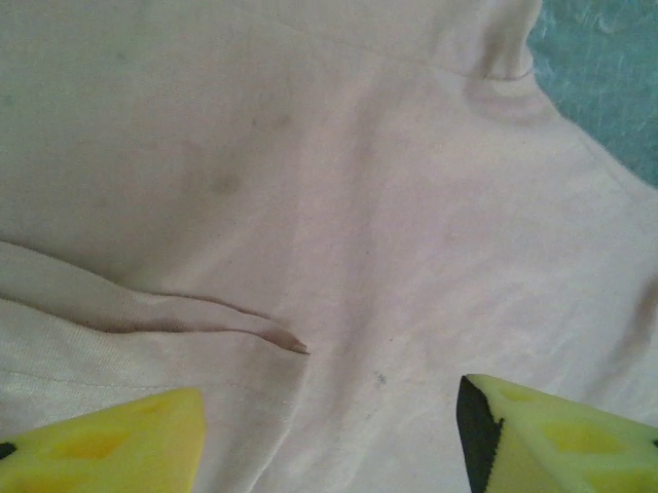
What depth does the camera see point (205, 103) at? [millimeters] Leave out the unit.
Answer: 121
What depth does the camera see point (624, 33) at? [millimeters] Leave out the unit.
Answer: 194
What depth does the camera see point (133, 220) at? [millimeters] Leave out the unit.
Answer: 121
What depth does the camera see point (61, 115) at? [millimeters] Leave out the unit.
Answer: 106
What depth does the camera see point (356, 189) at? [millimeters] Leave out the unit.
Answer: 151
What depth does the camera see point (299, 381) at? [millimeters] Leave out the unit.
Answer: 163
